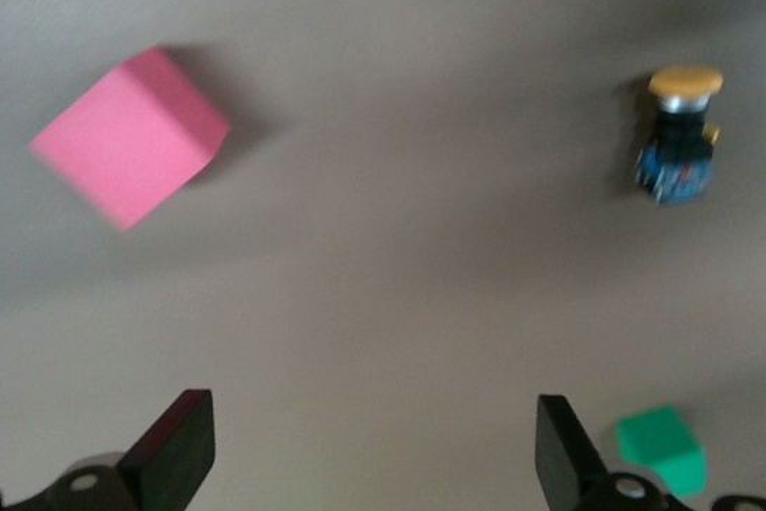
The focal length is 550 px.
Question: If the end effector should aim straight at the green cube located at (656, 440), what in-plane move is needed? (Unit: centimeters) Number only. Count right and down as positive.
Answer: [+21, +14]

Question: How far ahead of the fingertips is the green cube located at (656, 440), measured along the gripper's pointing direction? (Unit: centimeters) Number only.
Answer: 27

